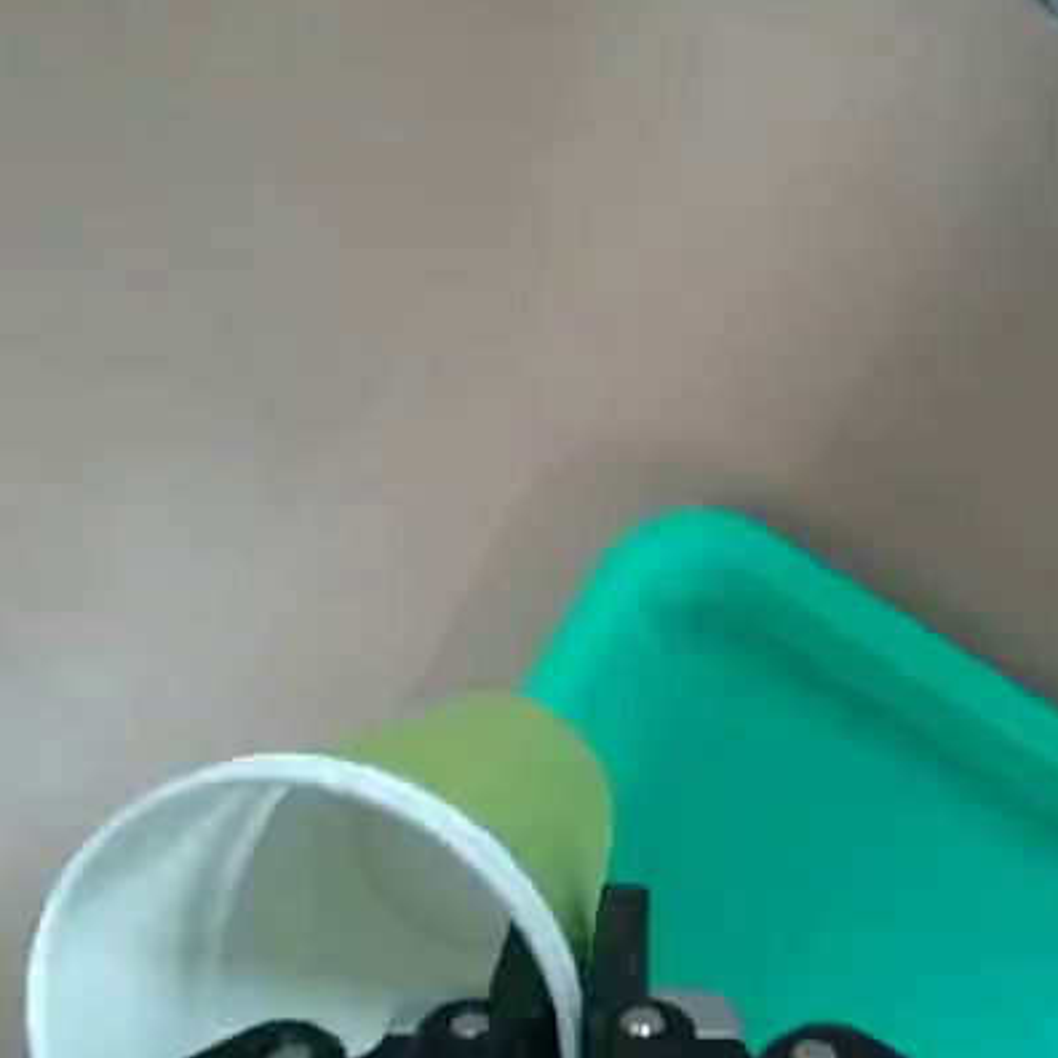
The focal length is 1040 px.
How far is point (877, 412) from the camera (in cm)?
33.7
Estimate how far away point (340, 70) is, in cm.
32.4
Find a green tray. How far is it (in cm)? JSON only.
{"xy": [880, 842], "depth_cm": 34.1}
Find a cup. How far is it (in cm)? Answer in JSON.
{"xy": [345, 896], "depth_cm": 18.9}
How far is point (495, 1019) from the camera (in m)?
0.112
